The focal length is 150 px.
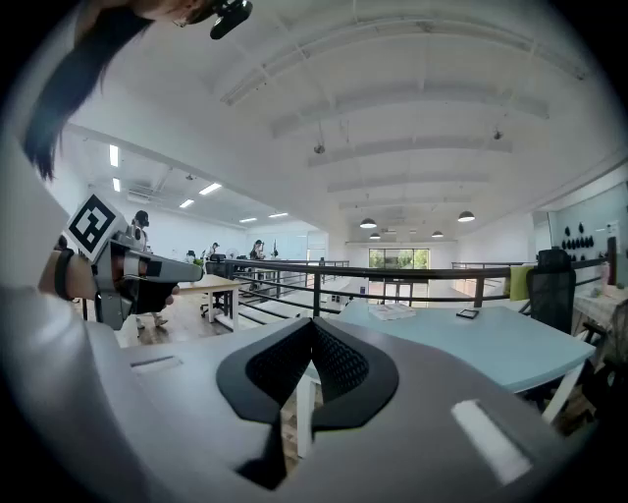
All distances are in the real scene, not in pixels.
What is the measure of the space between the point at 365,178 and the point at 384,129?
72.18 inches

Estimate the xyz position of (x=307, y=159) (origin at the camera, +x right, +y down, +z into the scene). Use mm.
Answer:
(-184, -2303, 3615)

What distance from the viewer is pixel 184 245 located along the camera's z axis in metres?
4.866

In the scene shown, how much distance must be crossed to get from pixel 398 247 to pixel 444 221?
2388 mm

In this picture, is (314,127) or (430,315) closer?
(430,315)

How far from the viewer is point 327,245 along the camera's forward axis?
223.25 inches

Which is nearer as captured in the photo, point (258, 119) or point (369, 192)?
point (258, 119)

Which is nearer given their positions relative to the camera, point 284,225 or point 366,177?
point 366,177

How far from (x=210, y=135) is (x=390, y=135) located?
3374 millimetres

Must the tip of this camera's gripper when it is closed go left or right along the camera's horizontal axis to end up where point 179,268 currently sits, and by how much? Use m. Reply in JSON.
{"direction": "left", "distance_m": 0.166}

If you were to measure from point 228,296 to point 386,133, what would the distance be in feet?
14.252

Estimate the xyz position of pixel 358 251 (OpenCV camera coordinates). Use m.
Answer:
(2.084, 0.289, 6.793)

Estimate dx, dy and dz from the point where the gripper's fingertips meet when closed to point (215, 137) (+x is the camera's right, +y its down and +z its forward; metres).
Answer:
(-1.410, -1.609, 1.479)

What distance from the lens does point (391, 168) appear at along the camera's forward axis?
3.596 m

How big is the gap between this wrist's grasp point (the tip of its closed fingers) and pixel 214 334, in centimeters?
227.4

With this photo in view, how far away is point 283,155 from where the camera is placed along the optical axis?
298.2 centimetres

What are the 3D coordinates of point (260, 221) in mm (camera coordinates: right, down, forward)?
(-2389, -1077, 6267)

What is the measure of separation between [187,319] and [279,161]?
3.443 metres

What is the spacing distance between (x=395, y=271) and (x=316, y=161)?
360.0 centimetres

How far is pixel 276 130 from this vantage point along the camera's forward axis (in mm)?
2515

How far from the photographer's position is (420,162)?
122.22 inches

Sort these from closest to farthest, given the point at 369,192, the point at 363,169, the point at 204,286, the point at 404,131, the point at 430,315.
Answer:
the point at 430,315 < the point at 204,286 < the point at 404,131 < the point at 363,169 < the point at 369,192

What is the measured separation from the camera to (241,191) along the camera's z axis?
2.279 meters

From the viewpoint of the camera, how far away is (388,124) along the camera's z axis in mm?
2285

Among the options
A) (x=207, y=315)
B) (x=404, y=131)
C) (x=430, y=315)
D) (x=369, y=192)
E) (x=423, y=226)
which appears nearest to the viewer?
(x=430, y=315)

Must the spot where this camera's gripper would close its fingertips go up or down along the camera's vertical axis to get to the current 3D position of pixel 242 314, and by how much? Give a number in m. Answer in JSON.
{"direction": "down", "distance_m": 0.905}

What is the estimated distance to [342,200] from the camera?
5650 millimetres
